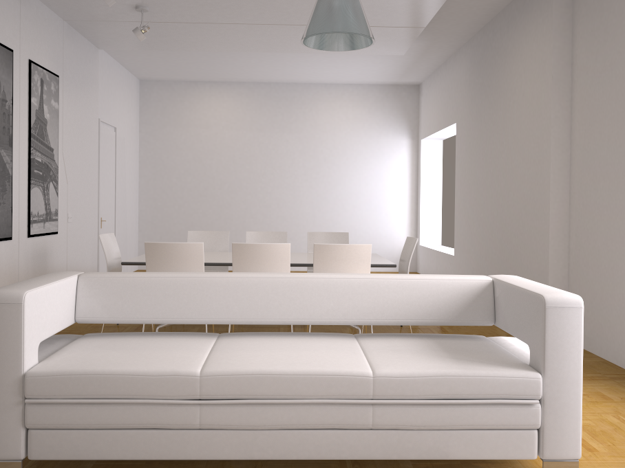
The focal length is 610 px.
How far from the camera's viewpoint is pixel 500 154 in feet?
22.9

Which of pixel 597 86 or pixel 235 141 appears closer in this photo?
pixel 597 86

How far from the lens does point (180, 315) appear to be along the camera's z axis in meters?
3.25

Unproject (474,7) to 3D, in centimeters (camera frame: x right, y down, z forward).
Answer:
(183, -257, 684)

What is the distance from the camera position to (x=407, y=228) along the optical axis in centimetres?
1145

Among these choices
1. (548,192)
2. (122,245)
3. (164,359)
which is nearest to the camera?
(164,359)

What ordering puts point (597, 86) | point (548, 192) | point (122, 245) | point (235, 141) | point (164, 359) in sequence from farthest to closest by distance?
point (235, 141) → point (122, 245) → point (548, 192) → point (597, 86) → point (164, 359)

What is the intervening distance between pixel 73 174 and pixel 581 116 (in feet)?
18.4

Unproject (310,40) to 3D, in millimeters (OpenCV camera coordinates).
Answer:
(-16, -1240, 3856)

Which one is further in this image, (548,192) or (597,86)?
(548,192)

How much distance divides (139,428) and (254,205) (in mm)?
8754

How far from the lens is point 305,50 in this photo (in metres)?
8.15

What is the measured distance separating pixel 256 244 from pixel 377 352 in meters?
2.11

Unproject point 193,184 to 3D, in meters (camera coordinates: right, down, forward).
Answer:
(-2.20, -0.92, 11.24)

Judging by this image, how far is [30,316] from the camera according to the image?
2675 mm

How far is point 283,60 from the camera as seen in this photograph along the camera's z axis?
949 centimetres

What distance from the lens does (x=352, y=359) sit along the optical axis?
2.86 m

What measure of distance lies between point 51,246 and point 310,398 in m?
4.97

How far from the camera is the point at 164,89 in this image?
36.5 feet

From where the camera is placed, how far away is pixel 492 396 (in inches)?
106

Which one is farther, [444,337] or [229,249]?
[229,249]

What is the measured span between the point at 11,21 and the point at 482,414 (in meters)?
5.34

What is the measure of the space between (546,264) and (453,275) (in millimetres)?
2741
